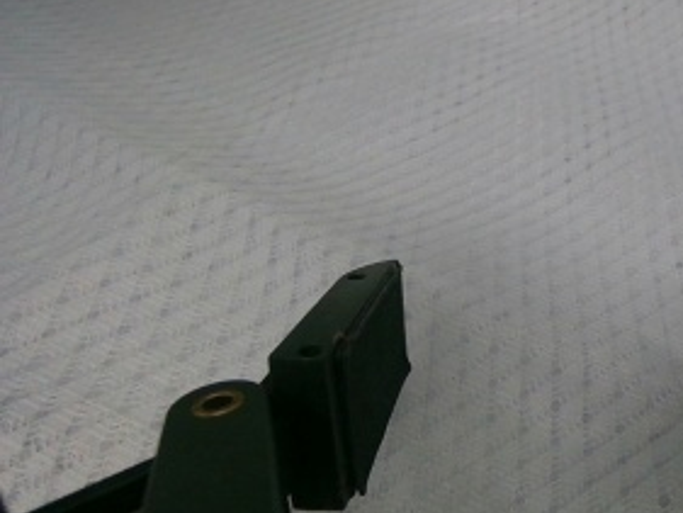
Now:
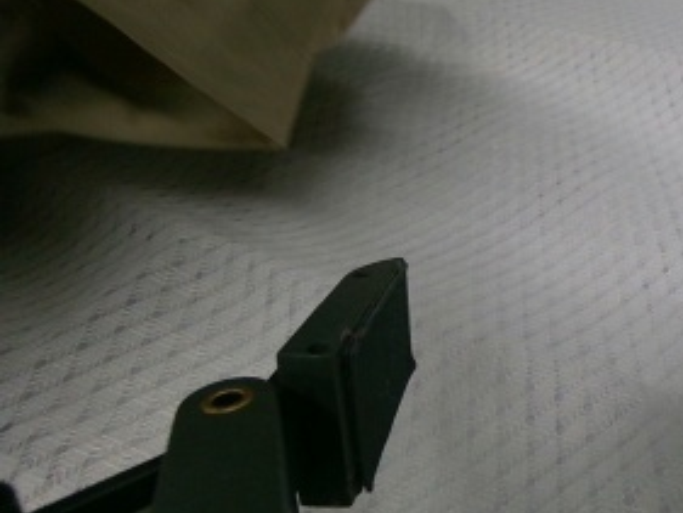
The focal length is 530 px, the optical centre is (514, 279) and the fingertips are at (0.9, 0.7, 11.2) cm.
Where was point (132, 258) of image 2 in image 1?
[118, 201]
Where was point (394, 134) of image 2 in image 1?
[408, 83]
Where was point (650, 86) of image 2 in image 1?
out of view
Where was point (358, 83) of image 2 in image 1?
[368, 23]
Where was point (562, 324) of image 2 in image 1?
[591, 302]
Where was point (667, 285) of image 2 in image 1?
out of view
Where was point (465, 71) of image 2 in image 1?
[485, 17]
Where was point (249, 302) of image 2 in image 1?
[249, 260]
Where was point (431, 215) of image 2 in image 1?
[447, 174]
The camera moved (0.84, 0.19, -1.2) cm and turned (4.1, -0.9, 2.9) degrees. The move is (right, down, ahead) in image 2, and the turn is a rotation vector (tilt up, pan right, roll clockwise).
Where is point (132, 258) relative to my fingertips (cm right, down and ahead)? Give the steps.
Same point in image 1: (118, 201)
Lens distortion: small
Corrected for the turn = (118, 201) rotated by (-4.1, 0.9, -2.9) degrees = (131, 260)
Parallax in y = 260 - 258 = 2 px, too small to triangulate
Depth by eye: about 15.3 cm
Right of the camera = (x - centre x) * depth / focal length = (132 - 514) * 15.3 / 530 = -11.0 cm
Down from the camera = (y - centre y) * depth / focal length = (258 - 279) * 15.3 / 530 = -0.6 cm
From the fingertips = (right, down, depth) - fingertips = (-11.0, -0.6, 15.3) - (0.9, 0.7, 11.2) = (-11.9, -1.3, 4.1) cm
Between the fingers? no
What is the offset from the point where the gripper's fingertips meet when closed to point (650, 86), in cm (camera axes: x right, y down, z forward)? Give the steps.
Same point in image 1: out of view, so can't triangulate
Depth by eye: about 20.5 cm
Right of the camera = (x - centre x) * depth / focal length = (650 - 514) * 20.5 / 530 = 5.3 cm
Down from the camera = (y - centre y) * depth / focal length = (86 - 279) * 20.5 / 530 = -7.5 cm
From the fingertips = (right, down, depth) - fingertips = (5.3, -7.5, 20.5) - (0.9, 0.7, 11.2) = (4.4, -8.2, 9.3) cm
Between the fingers? no
